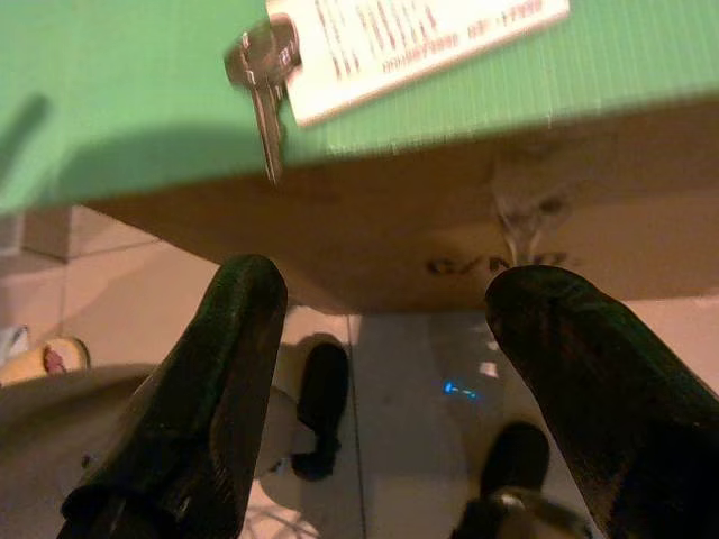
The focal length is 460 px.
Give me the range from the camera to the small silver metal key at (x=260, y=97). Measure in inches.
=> 5.6
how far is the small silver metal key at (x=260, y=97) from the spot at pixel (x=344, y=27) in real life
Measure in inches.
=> 1.4
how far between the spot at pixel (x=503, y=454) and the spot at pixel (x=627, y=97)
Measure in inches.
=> 19.9
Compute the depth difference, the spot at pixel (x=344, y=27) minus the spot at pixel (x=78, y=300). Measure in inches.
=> -26.4
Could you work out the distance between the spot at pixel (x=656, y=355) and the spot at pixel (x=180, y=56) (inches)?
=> 7.0
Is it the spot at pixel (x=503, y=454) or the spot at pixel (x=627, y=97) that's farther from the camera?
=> spot at pixel (x=503, y=454)
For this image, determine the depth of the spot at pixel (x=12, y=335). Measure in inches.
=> 32.4
